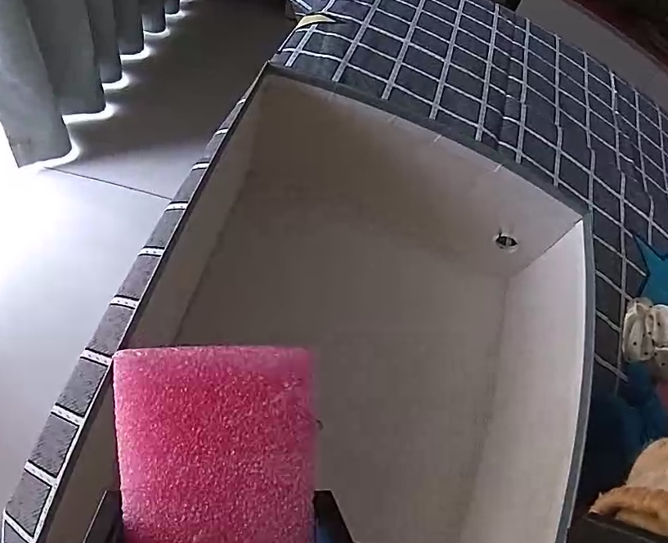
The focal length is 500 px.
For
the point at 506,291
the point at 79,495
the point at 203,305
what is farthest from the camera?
the point at 506,291

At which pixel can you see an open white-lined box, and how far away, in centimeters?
(392, 345), 30.2 centimeters

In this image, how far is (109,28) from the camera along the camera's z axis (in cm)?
91.2

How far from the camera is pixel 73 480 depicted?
0.145 m

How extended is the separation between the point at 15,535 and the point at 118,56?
106.4 cm

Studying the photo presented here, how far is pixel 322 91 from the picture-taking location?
10.38 inches

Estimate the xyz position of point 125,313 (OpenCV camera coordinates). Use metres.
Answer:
(-0.122, 0.023, 0.277)

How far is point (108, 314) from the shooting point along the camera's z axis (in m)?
0.283

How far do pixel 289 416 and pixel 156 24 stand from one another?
4.315ft

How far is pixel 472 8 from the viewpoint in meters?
0.534

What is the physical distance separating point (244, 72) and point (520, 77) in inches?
33.71

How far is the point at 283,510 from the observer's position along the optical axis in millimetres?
96

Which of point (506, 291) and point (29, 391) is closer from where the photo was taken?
point (506, 291)

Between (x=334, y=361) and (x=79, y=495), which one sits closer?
(x=79, y=495)

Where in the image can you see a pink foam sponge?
(217, 492)

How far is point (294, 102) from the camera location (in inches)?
10.75

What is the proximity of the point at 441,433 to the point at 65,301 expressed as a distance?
29.82 inches

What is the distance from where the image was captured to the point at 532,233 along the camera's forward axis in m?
0.307

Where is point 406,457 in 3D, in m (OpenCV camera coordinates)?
(0.045, 0.104, 0.274)
